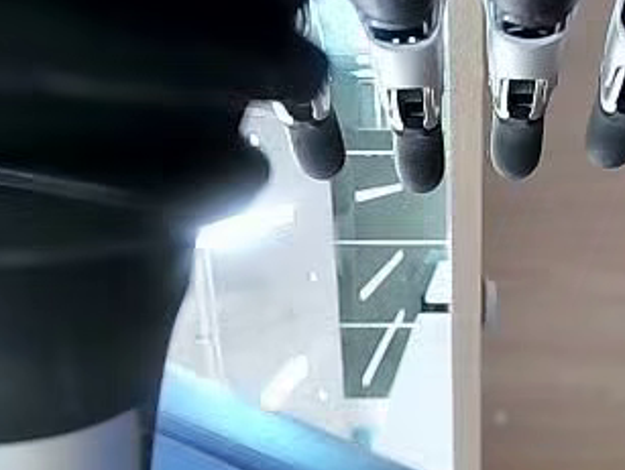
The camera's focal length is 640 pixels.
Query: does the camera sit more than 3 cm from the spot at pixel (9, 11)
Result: Yep
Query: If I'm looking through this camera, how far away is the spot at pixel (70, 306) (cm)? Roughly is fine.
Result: About 7 cm from the camera.
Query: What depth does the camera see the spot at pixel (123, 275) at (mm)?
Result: I'd say 70 mm.
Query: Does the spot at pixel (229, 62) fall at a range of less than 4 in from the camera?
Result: Yep
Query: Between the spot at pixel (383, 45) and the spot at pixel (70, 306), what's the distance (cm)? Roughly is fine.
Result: Roughly 11 cm in a straight line.
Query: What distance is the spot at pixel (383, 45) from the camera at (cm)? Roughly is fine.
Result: I'd estimate 15 cm.
